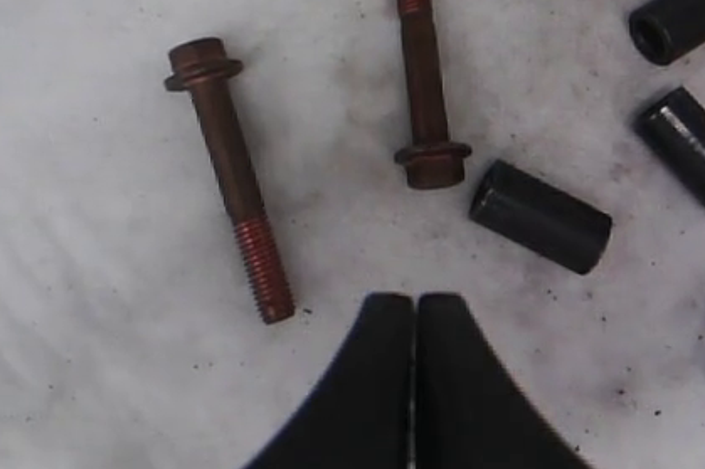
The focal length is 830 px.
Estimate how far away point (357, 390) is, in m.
0.088
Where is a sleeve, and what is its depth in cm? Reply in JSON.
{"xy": [540, 217], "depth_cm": 21.2}
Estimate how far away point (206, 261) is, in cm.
21.5
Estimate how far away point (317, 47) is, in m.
0.229
